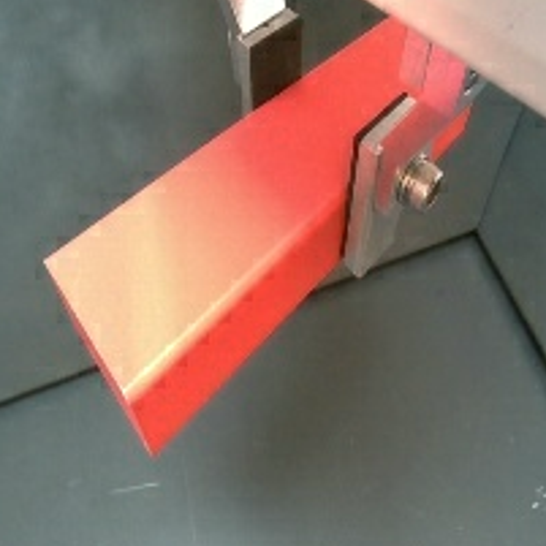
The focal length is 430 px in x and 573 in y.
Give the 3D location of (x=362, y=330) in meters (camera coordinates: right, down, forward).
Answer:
(0.065, 0.031, 0.307)

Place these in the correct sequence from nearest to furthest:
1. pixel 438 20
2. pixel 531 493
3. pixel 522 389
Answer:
pixel 438 20
pixel 531 493
pixel 522 389

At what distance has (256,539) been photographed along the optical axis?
246 mm

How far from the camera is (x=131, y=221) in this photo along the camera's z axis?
0.117 metres

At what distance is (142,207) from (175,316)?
0.096ft

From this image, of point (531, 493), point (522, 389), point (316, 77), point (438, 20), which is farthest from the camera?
point (522, 389)

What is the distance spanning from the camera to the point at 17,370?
282mm

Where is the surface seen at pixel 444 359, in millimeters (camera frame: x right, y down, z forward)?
(121, 46, 294)

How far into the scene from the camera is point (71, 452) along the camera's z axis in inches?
10.71

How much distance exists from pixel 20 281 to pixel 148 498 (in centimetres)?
13.1

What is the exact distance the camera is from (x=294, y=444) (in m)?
0.271

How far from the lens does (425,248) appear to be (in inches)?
13.31

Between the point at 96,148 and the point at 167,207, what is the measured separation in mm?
176

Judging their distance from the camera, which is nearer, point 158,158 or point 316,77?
point 316,77

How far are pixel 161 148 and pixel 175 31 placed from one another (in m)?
0.054

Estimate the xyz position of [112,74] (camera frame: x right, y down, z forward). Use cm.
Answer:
(-9.8, -9.1, 26.5)

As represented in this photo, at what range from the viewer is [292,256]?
0.386 ft

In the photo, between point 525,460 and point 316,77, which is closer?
point 316,77

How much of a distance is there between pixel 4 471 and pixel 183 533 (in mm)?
119

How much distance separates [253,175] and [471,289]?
0.251 m

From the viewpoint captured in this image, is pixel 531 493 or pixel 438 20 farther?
pixel 531 493

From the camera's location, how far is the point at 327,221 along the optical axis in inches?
4.86

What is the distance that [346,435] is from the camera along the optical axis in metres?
0.272
